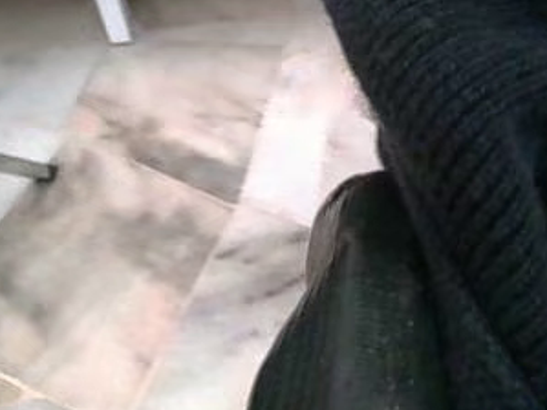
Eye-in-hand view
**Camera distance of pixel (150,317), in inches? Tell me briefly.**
Pixel (150,317) sits about 36.9 inches away.

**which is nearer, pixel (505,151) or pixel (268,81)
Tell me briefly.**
Pixel (505,151), it seems.

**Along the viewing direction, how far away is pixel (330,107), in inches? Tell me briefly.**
I'd estimate 43.7 inches.

